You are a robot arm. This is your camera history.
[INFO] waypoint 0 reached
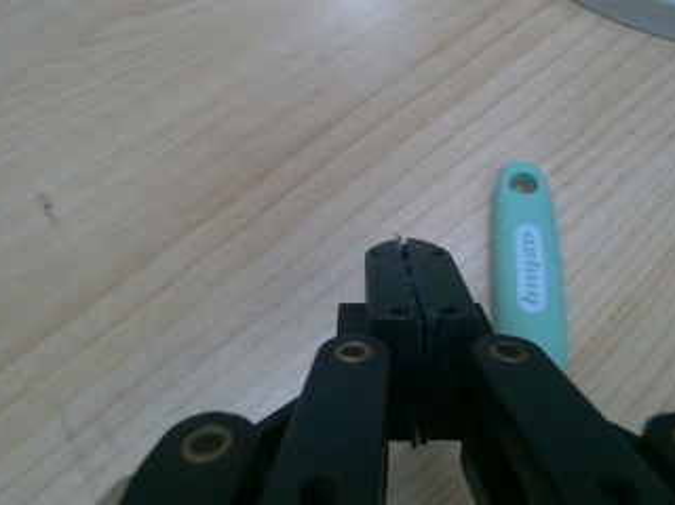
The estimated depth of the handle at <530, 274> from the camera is 0.118 m.
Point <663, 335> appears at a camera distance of 0.114 m.
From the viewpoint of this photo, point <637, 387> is 0.110 m away.
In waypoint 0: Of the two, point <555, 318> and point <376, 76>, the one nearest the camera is point <555, 318>.
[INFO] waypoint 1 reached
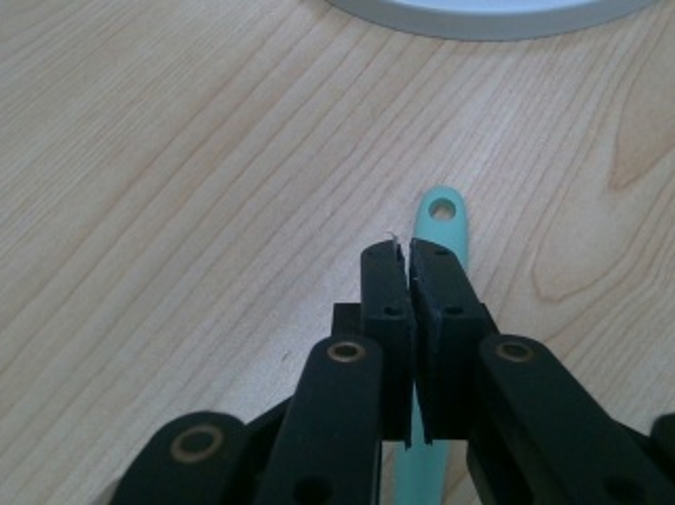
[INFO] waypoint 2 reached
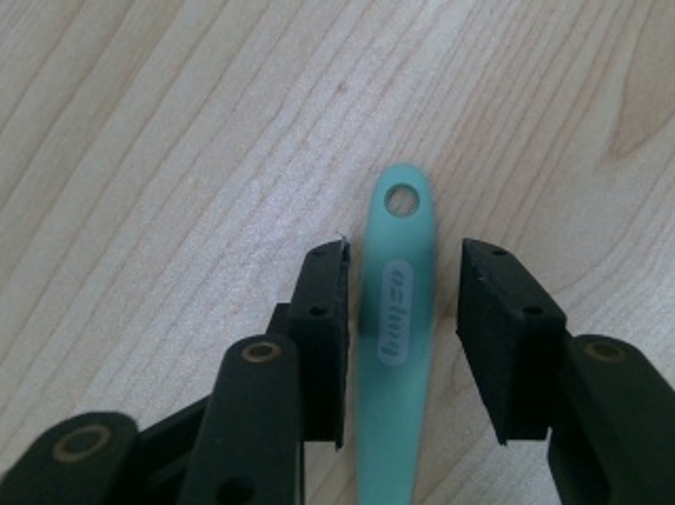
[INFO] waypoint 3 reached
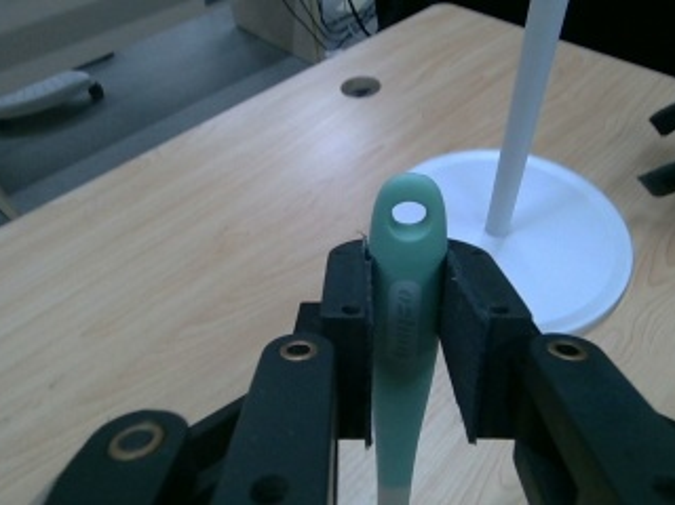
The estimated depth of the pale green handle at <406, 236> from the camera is 0.094 m.
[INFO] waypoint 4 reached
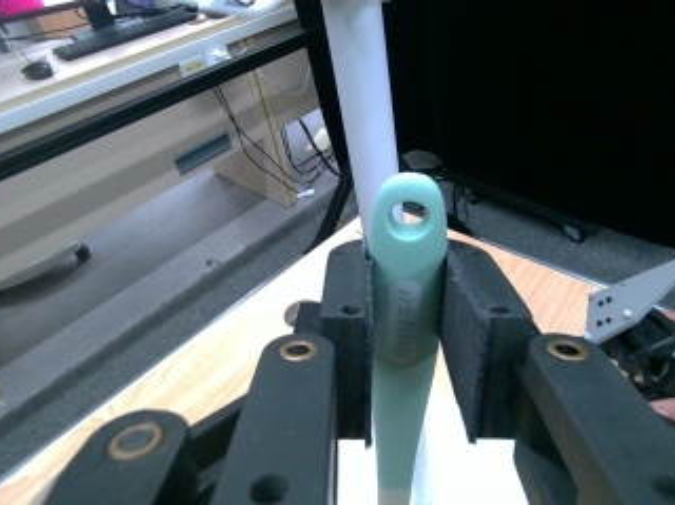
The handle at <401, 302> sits 0.106 m from the camera.
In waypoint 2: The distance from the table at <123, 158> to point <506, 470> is 0.126 m.
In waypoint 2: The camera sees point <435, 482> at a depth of 0.117 m.
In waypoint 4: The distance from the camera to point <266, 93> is 1.632 m.
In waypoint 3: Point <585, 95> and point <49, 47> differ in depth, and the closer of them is point <585, 95>.
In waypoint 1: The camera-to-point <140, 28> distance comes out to 0.186 m.
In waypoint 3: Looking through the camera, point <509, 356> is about 0.076 m away.
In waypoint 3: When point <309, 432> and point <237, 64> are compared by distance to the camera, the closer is point <309, 432>.
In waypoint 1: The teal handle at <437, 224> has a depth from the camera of 0.140 m.
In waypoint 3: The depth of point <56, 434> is 0.319 m.
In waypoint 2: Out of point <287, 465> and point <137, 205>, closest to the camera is point <287, 465>.
